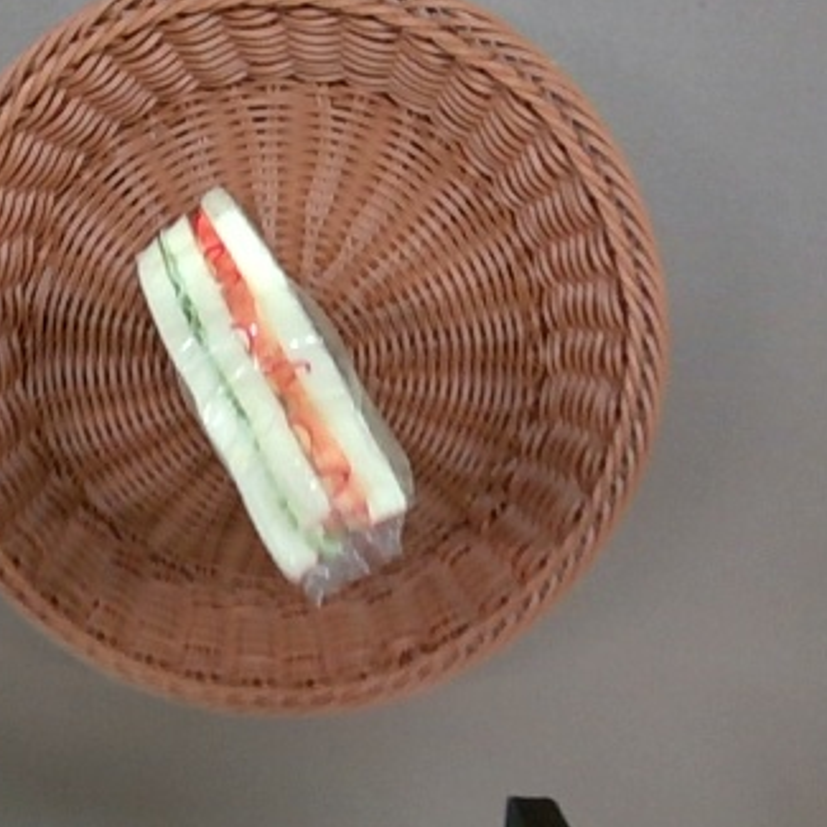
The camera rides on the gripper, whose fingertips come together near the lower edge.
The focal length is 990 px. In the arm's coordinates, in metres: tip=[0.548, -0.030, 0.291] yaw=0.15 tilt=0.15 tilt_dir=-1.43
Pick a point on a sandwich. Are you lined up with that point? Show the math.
Sandwich: at (271, 418)
Going straight down, the gripper lands at: (254, 487)
Error right in the image ≈ 0.006 m
Error up in the image ≈ 0.021 m
Image right, in the arm's axes = (cos(yaw), sin(yaw)) = (cos(0.15), sin(0.15)) = (0.989, 0.149)
Image up, in the arm's axes = (-sin(yaw), cos(yaw)) = (-0.149, 0.989)
Move = error right × image right + error up × image up = 0.006 × (0.989, 0.149) + 0.021 × (-0.149, 0.989) = (0.003, 0.022) m
New position = tip + move = (0.548, -0.030) + (0.003, 0.022) = (0.551, -0.008) m
Length of the move = √(0.003² + 0.022²) = 0.022 m
Lined up (within 0.02 m)? 0.022 ≥ 0.02, so no
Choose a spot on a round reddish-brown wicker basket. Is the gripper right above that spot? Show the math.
Round reddish-brown wicker basket: at (34, 558)
Going straight down, the gripper lands at: (254, 487)
Error right in the image ≈ -0.096 m
Error up in the image ≈ -0.052 m
Image right, in the arm's axes = (cos(yaw), sin(yaw)) = (cos(0.15), sin(0.15)) = (0.989, 0.149)
Image up, in the arm's axes = (-sin(yaw), cos(yaw)) = (-0.149, 0.989)
Move = error right × image right + error up × image up = -0.096 × (0.989, 0.149) + (-0.052) × (-0.149, 0.989) = (-0.087, -0.066) m
New position = tip + move = (0.548, -0.030) + (-0.087, -0.066) = (0.461, -0.096) m
Length of the move = √((-0.087)² + (-0.066)²) = 0.109 m
Lined up (within 0.02 m)? 0.109 ≥ 0.02, so no
